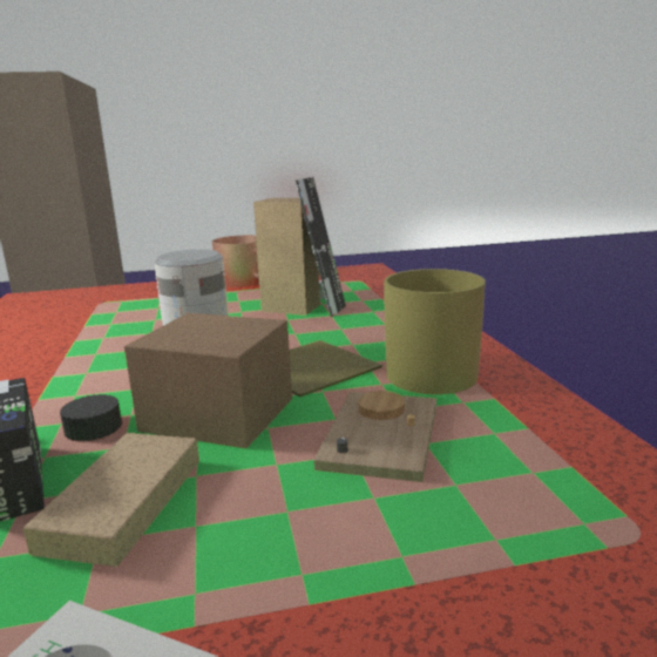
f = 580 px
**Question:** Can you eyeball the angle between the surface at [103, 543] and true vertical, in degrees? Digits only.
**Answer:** 1

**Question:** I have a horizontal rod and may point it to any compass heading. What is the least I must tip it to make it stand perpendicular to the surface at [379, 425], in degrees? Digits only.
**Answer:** 88

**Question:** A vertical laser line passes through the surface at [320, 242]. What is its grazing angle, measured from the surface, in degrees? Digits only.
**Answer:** 12

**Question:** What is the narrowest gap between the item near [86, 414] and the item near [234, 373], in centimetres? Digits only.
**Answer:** 2

